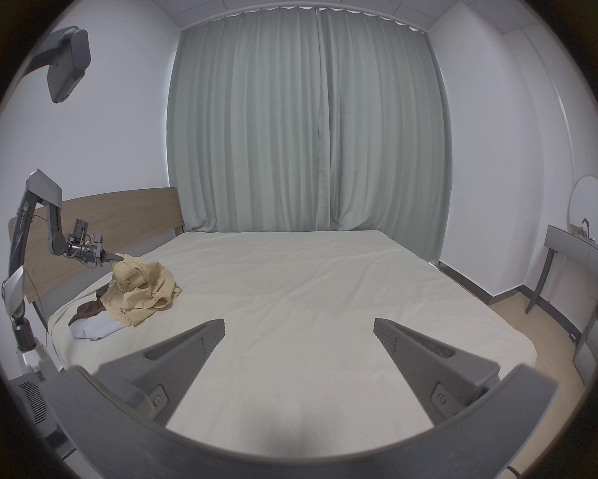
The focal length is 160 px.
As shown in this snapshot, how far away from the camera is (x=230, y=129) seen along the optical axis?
1193 millimetres

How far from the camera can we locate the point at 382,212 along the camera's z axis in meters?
1.394

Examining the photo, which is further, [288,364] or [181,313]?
[181,313]

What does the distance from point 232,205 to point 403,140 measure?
1.711 m

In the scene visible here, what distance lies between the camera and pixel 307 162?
4.327 feet

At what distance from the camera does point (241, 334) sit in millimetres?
401

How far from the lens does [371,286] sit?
1.988 ft

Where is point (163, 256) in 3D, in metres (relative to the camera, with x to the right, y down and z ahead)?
(-0.907, 0.113, 0.892)

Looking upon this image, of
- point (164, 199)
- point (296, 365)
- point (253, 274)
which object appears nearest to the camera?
point (296, 365)

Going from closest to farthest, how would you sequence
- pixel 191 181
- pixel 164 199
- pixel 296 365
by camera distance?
pixel 296 365 < pixel 164 199 < pixel 191 181

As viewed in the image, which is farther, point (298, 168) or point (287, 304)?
point (298, 168)

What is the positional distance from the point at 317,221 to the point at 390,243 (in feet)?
2.133

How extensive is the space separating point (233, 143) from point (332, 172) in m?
0.904

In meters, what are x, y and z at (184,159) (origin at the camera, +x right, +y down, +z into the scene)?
(-1.084, -0.766, 1.245)

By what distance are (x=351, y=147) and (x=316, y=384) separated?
1.506 metres

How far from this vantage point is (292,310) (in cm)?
49.3

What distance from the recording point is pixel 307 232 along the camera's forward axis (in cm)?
144.1

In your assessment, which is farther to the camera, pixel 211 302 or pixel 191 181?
pixel 191 181

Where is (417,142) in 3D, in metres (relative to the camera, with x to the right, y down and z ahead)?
(1.101, -0.899, 1.147)

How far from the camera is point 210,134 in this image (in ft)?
3.922

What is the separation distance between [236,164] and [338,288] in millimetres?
1311

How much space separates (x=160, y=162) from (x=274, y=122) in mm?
1162

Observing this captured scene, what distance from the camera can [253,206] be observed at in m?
1.460
